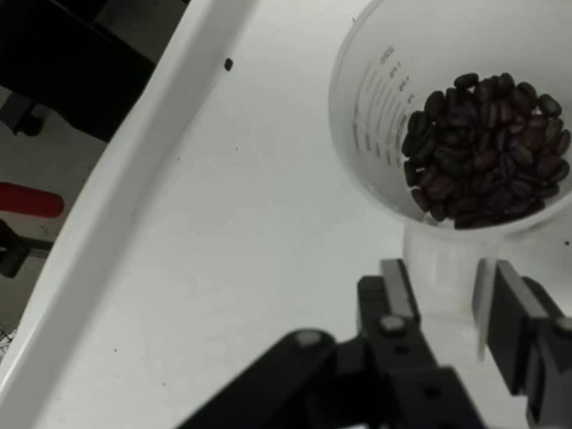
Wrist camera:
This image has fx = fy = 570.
Hey, which is nearer the camera, the spot at column 168, row 98 or the spot at column 553, row 71?
spot at column 553, row 71
What depth does the camera see the spot at column 401, row 380 at (centimeters)? Leave out the unit.
10.0
Which is closer to where the photo was taken from, the spot at column 114, row 307 or the spot at column 335, row 233?
spot at column 335, row 233
How far do you reckon the spot at column 335, row 233 is from the spot at column 553, row 71 (centimeters)? Leave out the unit.
12.3
How far is the spot at column 110, row 313 from where the picture was taken (centimeters)? Leave out the unit.
30.9
how far away is the spot at column 481, row 174 from the camera in this shot
Measure in centimeters. Leave out the unit.
17.6
